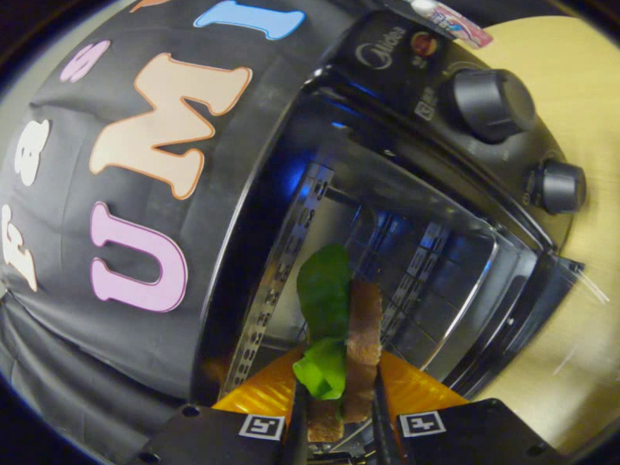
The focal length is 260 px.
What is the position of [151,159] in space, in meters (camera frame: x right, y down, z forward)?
(-0.367, -0.195, 0.483)

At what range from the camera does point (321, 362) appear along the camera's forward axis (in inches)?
3.70

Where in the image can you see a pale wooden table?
(616, 270)

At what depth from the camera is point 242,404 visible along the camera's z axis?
7.3 centimetres

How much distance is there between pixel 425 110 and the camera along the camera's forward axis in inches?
2.40

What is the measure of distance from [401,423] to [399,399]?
0.022 m

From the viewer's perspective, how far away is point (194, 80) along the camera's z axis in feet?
1.488

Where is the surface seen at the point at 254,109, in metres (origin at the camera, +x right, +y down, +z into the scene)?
(-0.134, -0.320, 0.513)

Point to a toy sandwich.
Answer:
(346, 341)

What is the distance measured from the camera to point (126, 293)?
1.835 ft

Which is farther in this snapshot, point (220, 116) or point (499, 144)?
point (220, 116)

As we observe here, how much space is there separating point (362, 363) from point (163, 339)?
2.479 feet

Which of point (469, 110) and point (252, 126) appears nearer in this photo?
point (469, 110)

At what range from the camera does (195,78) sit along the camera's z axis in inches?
17.83

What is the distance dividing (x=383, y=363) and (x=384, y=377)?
0.044 ft

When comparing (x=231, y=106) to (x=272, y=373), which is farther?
(x=231, y=106)

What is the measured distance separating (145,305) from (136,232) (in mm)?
238

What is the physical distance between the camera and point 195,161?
0.515 m

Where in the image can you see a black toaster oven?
[397, 216]

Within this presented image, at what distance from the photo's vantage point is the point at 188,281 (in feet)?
1.929
